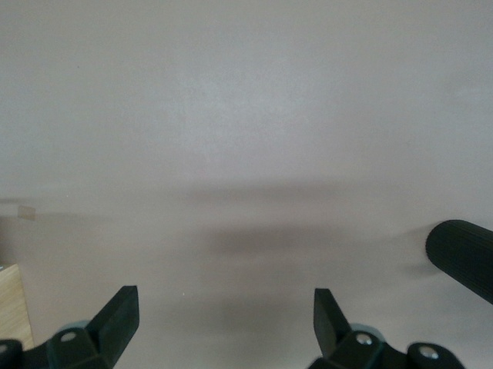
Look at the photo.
**Question:** In order to align with the black ribbed cylinder at (463,253), should the arm translate left or right? Tell me briefly.
**Answer:** Should be right.

**Question:** At what distance from the camera does the black ribbed cylinder at (463,253) appear (inches)? Tell me briefly.
**Answer:** 17.1 inches or so.

